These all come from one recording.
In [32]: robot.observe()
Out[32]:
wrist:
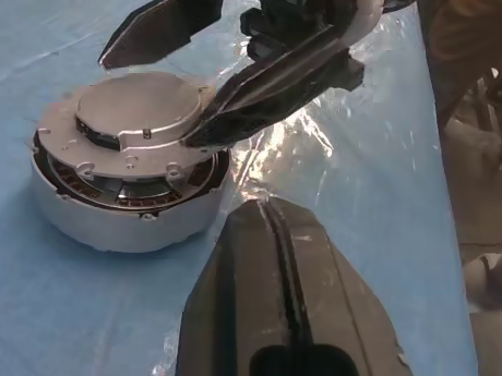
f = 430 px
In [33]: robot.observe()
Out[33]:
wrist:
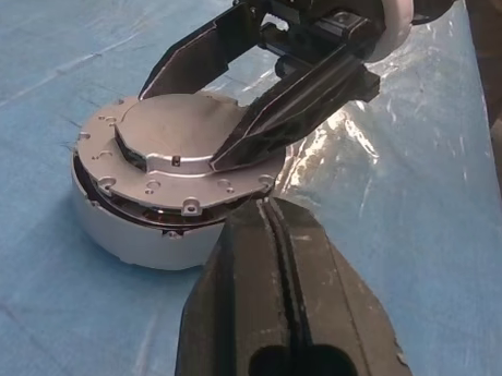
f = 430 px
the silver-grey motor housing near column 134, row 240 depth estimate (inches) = 6.6
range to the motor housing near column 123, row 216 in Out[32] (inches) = 6.6
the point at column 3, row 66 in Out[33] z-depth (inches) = 10.9
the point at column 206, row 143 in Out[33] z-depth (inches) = 6.8
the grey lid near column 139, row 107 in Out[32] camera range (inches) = 7.2
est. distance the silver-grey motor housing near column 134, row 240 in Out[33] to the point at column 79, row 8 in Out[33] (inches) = 11.4
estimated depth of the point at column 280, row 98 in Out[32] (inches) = 6.7
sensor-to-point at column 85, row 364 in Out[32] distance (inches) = 6.0
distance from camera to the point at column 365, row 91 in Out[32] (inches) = 14.3
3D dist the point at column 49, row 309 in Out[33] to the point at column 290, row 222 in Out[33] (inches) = 4.9
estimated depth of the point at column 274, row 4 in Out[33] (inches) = 7.5
